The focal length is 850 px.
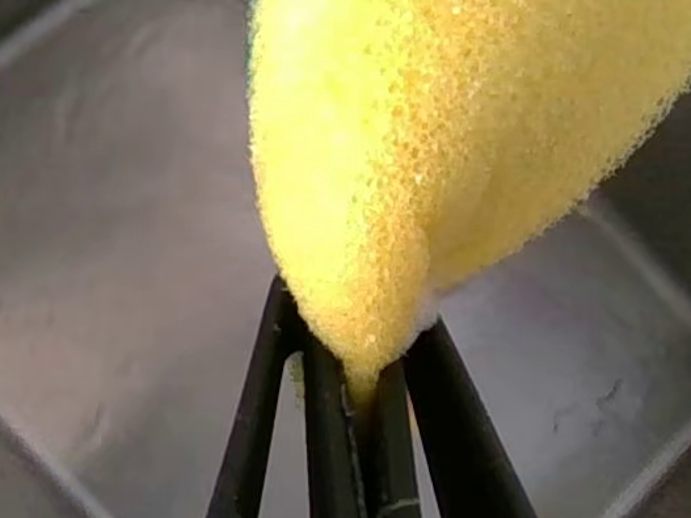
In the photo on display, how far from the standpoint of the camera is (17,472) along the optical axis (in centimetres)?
43.5

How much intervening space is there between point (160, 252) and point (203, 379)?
8.3 centimetres

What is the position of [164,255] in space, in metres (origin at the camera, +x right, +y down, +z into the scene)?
(-0.113, -0.002, 0.515)

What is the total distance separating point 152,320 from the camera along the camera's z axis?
0.504m

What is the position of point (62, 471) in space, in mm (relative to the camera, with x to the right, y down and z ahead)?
(-163, 122, 466)

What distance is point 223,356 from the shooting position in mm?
511

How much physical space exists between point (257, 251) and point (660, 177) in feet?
0.818

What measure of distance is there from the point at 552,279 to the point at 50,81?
34.9 cm

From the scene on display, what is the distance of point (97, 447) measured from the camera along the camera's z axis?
1.562 feet

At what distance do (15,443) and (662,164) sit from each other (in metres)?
0.413

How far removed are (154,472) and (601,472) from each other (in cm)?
28.6

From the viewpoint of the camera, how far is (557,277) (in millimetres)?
582

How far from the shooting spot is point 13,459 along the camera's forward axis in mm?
443

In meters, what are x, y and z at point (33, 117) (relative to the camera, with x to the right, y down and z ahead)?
(-0.192, -0.087, 0.509)

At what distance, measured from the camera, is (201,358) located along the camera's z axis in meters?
0.507

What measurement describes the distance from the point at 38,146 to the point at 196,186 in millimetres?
99

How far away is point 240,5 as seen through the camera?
1.847 ft

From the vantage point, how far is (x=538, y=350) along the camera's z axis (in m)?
0.567
